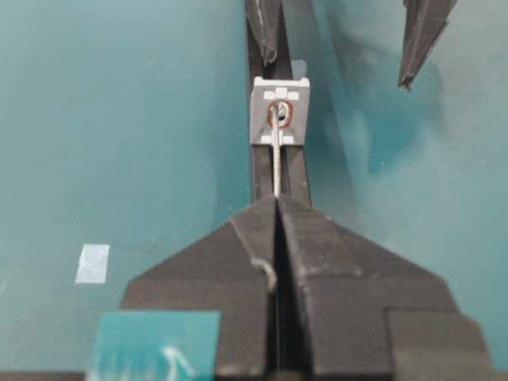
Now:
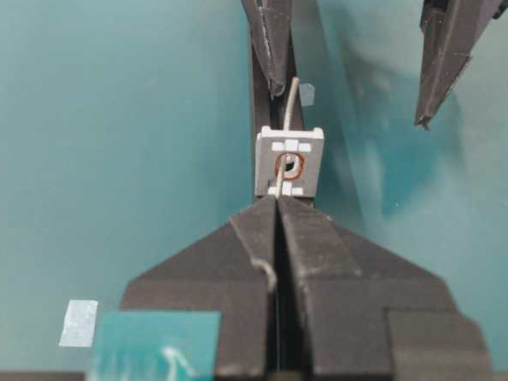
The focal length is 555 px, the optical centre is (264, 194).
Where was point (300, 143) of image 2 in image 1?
[288, 91]
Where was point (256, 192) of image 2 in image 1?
[251, 141]
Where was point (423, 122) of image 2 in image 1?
[406, 83]
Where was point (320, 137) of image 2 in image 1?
[306, 85]
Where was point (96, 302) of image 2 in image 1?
[107, 246]
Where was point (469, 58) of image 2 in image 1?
[446, 23]
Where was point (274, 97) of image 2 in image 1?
[267, 64]
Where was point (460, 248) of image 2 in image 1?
[441, 200]
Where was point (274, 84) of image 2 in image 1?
[267, 50]
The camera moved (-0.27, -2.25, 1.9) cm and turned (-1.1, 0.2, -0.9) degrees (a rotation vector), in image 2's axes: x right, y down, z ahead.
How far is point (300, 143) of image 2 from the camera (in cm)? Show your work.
Match in image 1: (288, 91)
Lens distortion: small
Corrected for the turn = (288, 91) rotated by (1.1, -0.2, 0.9) degrees = (288, 80)
Disparity in y = 80 - 143 = -63 px
Pixels from centre = 80 - 194 = -114 px
Depth = (focal length * move down - pixels from centre * move ahead) / disparity = (555 * (-2.25) - (-114) * 1.9) / (-63) = (-1248.75 - (-216.6)) / (-63) = -1032.15 / (-63) = 16.4 cm
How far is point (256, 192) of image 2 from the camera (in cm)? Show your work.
Match in image 1: (251, 141)
Lens distortion: small
Corrected for the turn = (251, 141) rotated by (1.1, -0.2, 0.9) degrees = (250, 130)
Disparity in y = 130 - 192 = -62 px
Pixels from centre = 130 - 194 = -64 px
Depth = (focal length * move down - pixels from centre * move ahead) / disparity = (555 * (-2.25) - (-64) * 1.9) / (-62) = (-1248.75 - (-121.6)) / (-62) = -1127.15 / (-62) = 18.2 cm
